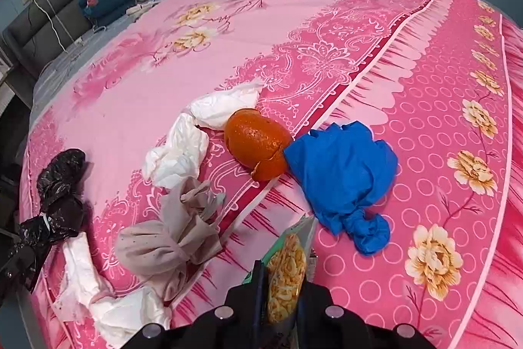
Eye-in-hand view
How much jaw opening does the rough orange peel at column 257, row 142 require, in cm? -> Roughly 4.2 centimetres.
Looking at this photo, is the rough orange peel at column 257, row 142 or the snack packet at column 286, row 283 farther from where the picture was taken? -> The rough orange peel.
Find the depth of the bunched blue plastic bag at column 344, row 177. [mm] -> Roughly 138 millimetres.
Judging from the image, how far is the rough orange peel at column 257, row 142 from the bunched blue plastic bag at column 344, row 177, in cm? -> Roughly 6.6 centimetres.
